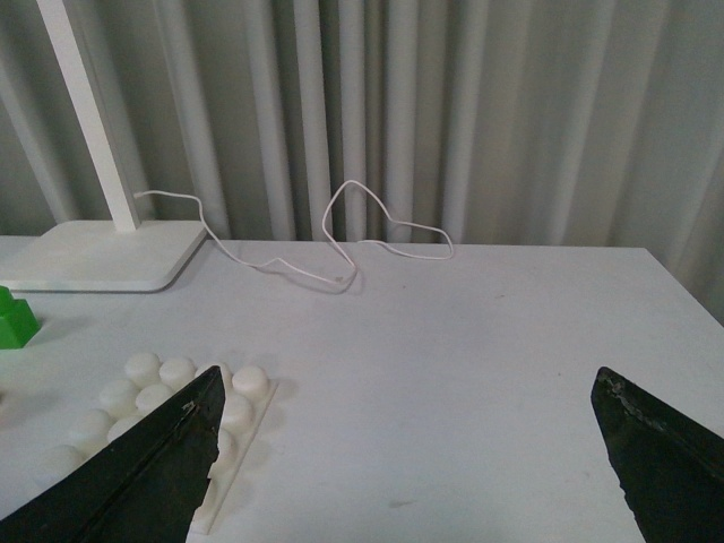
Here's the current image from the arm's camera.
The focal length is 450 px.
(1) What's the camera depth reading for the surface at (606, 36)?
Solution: about 0.483 metres
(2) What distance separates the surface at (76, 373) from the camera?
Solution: about 0.391 metres
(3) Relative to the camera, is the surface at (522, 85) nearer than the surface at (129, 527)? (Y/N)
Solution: N
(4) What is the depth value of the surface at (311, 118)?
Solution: about 0.541 metres
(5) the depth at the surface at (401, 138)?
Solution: about 0.543 metres
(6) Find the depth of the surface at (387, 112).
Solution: about 0.536 metres
